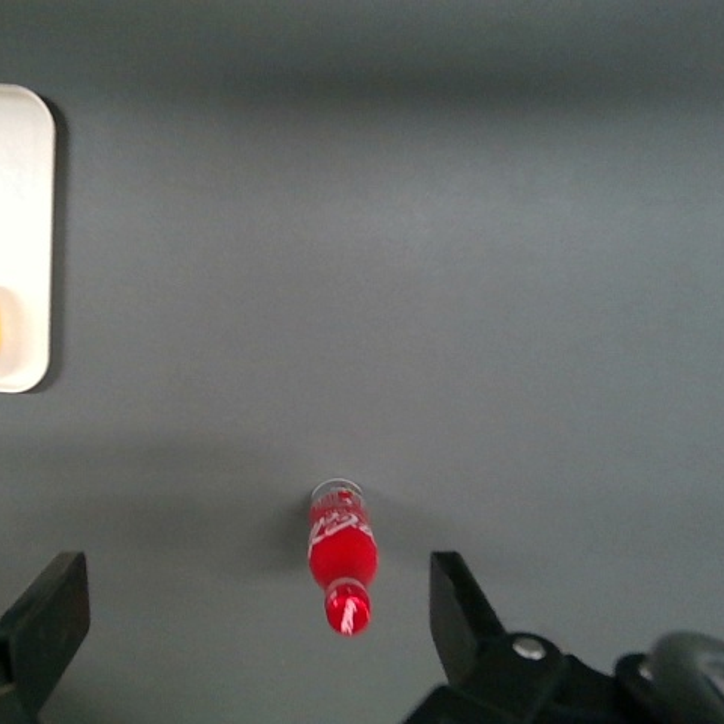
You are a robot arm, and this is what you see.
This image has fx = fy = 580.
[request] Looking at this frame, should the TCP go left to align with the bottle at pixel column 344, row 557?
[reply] no
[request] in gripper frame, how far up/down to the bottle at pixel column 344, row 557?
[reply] 10.7 centimetres down
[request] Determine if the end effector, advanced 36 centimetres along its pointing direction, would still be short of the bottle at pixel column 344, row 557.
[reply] no
